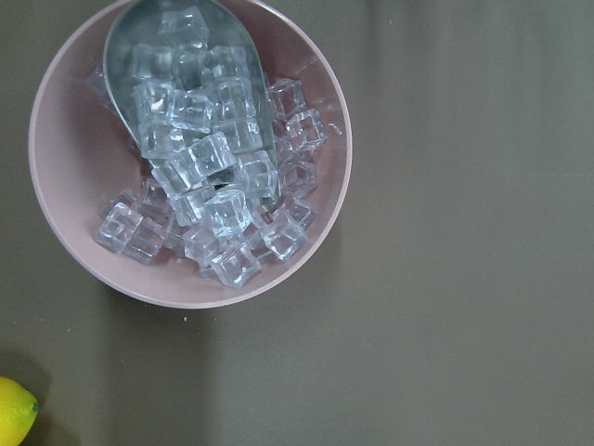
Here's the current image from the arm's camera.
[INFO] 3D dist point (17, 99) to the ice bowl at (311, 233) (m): 0.276
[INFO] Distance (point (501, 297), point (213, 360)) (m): 0.254
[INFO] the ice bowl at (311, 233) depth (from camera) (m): 0.289
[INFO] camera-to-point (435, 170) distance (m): 0.366
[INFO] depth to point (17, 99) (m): 0.357
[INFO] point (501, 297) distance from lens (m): 0.371
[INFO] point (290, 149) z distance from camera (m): 0.315
